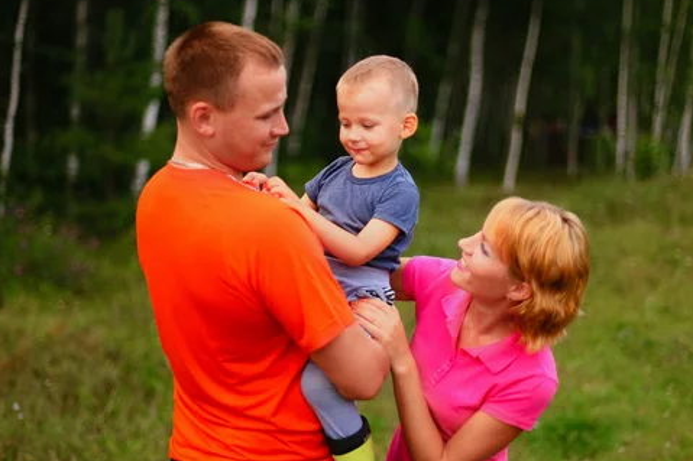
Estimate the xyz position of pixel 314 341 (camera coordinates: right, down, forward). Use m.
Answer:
(-0.08, 0.27, 2.18)

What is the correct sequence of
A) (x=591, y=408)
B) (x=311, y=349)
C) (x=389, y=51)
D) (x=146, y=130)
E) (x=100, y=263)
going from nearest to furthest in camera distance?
(x=311, y=349)
(x=591, y=408)
(x=100, y=263)
(x=146, y=130)
(x=389, y=51)

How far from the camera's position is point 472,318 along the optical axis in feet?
8.92

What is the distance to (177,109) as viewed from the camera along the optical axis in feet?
7.58

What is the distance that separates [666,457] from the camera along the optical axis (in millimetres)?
6515

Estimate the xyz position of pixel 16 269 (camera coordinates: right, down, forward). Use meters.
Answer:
(-3.84, 0.45, 10.34)

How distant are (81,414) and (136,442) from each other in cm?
67

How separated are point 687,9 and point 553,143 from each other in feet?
36.6

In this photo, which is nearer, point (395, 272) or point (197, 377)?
point (197, 377)

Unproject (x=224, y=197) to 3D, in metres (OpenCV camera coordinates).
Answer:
(-0.30, -0.08, 2.18)

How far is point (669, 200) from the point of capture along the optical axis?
15571mm

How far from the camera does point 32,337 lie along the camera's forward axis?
7903 millimetres

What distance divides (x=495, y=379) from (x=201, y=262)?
936mm

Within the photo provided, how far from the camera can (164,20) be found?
50.7ft

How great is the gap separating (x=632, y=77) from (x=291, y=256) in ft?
86.1

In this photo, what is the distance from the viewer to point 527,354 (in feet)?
8.45

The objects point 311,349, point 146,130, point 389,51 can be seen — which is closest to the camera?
point 311,349

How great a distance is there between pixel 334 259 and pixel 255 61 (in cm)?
82

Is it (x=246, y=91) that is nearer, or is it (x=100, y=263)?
(x=246, y=91)

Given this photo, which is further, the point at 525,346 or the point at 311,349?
the point at 525,346

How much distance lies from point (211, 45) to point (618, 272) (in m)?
10.3

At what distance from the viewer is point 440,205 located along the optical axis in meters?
20.7

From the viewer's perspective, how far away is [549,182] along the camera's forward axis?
27321 mm
